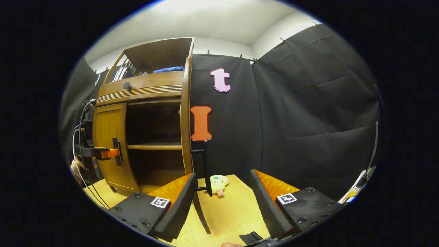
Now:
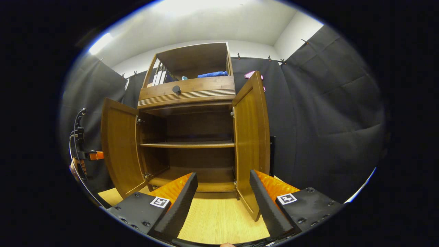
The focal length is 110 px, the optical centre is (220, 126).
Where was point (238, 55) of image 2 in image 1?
[208, 52]
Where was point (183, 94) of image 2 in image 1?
[134, 91]
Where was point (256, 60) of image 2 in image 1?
[226, 57]
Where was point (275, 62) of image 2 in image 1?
[247, 61]
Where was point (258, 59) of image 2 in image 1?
[229, 57]
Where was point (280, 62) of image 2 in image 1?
[251, 61]
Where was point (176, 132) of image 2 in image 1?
[134, 132]
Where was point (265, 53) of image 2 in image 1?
[239, 52]
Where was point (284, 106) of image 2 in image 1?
[250, 106]
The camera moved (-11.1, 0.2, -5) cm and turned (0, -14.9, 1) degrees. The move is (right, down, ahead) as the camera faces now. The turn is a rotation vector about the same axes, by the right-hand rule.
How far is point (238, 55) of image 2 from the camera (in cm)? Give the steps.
Match in image 1: (208, 52)
Lens distortion: too large to triangulate
Estimated depth ≈ 108.2 cm
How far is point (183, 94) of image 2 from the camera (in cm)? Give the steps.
Match in image 1: (134, 91)
Lens distortion: too large to triangulate
Estimated depth ≈ 50.9 cm
